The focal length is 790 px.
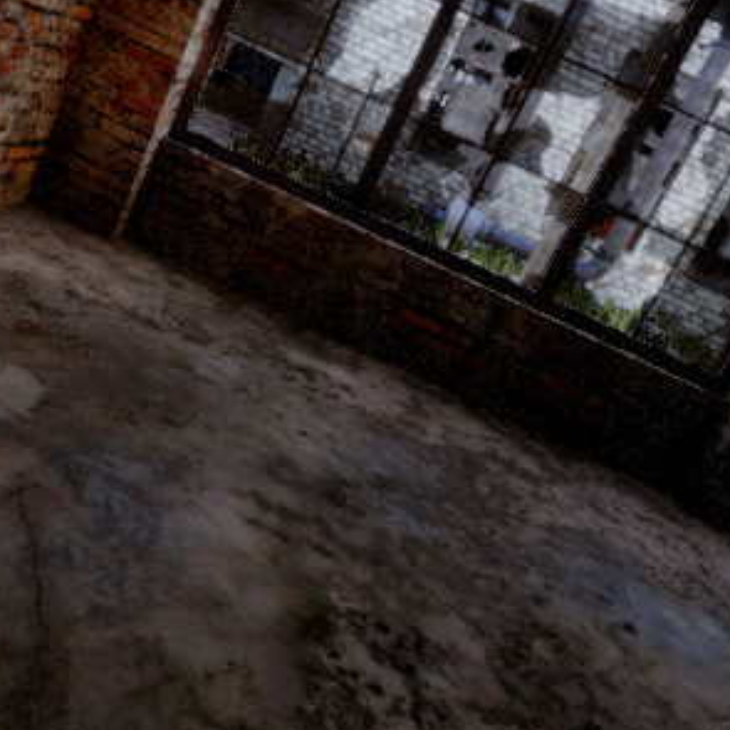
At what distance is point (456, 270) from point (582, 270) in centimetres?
1909

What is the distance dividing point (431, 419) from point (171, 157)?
227 cm

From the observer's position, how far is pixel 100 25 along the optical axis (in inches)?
173

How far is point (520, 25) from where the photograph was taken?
128 ft

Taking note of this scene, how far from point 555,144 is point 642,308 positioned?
529cm

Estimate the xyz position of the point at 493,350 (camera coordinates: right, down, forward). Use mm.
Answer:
(785, -115, 5112)

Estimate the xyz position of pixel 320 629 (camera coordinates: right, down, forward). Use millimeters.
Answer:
(-146, 773, 2433)

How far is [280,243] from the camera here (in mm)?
4952

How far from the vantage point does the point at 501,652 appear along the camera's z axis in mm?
2805

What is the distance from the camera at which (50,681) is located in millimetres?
1794

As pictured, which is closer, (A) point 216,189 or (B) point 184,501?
(B) point 184,501

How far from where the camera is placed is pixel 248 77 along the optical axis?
128ft

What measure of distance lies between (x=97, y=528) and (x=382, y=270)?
3.00 meters

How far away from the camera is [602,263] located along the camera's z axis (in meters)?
23.1

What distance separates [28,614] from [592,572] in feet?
8.46

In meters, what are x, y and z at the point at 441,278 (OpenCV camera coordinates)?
(0.46, -0.56, 4.98)

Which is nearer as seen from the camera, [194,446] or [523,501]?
[194,446]

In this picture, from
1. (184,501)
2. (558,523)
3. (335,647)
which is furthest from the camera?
(558,523)

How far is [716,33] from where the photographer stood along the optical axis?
22282mm

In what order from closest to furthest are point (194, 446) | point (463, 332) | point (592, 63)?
1. point (194, 446)
2. point (463, 332)
3. point (592, 63)

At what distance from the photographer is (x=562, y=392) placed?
5179 millimetres

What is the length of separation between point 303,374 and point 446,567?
58.1 inches
